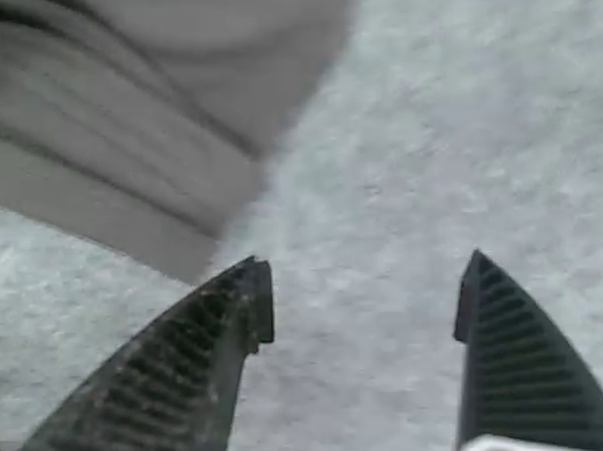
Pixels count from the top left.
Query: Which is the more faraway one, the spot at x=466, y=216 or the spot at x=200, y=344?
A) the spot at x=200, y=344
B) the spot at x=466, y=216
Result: B)
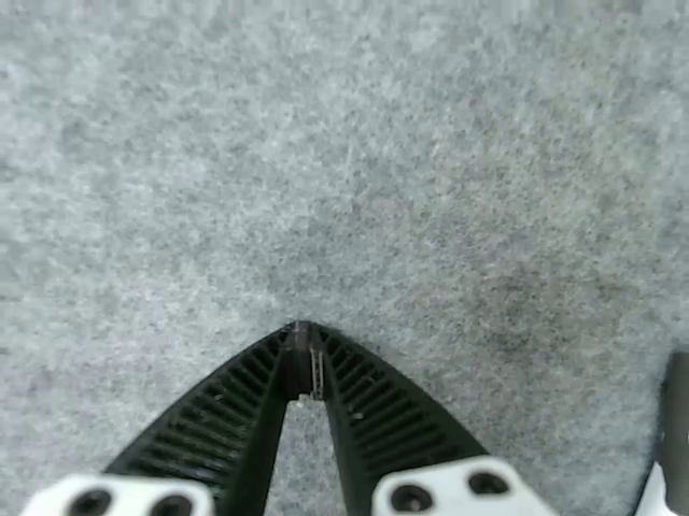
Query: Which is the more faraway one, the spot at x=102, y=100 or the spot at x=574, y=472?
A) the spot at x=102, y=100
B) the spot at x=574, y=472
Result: B)
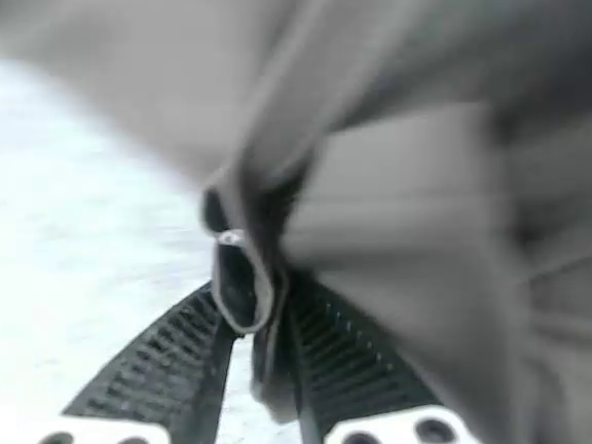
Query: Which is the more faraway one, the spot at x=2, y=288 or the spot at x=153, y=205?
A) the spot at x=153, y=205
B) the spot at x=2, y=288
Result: B)
